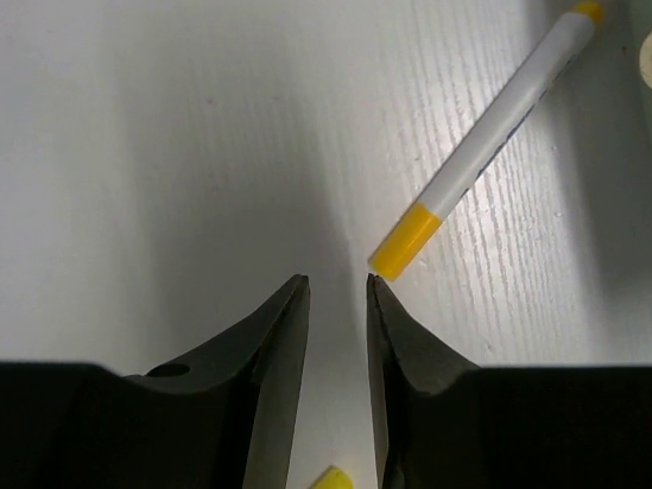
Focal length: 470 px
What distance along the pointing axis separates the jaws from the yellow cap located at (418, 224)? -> 3.1 centimetres
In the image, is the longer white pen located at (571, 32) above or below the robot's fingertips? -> above
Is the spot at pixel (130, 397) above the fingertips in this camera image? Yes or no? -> no
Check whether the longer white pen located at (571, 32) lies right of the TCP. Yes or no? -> yes
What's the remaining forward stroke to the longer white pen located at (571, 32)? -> 7.8 centimetres
